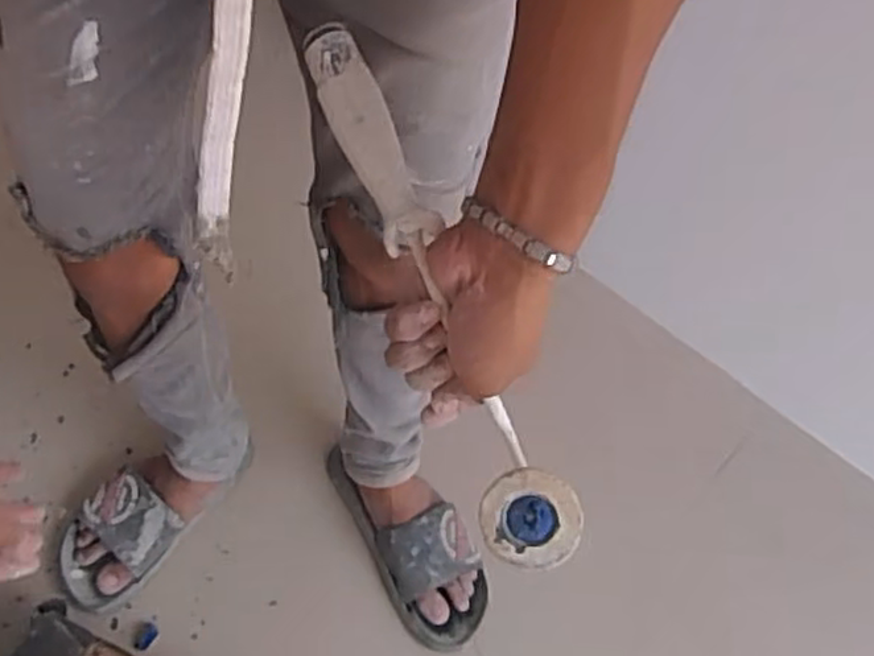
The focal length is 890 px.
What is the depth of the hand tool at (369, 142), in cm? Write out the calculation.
Edge pixels: (344, 29), (548, 568)
Physical size across the view ~ 27.3 cm
Size in pixels = sqrt((548 - 344)**2 + (568 - 29)**2) = 576 px
Distance = focal length * physical size / size in pixels = 890 * 27.3 / 576 = 42.2 cm
